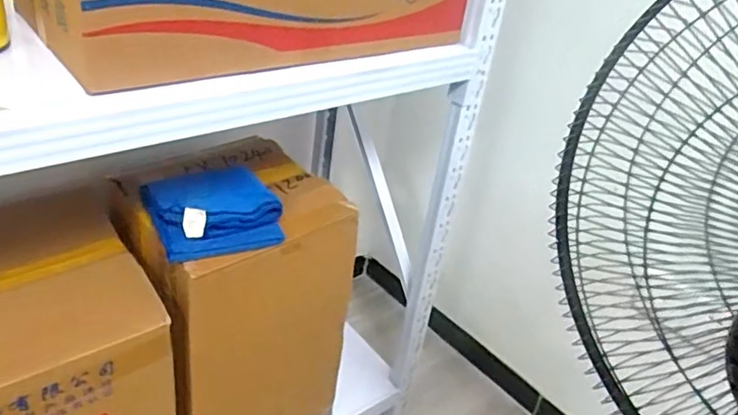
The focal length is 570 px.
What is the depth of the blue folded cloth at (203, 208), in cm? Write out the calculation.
Edge pixels: (152, 223), (280, 201)
Physical span ≈ 20.4 cm
Span in the image = √((280 − 152)² + (223 − 201)²) = 130 px
Distance = focal length × physical span / span in the image = 570 × 20.4 / 130 = 89.4 cm
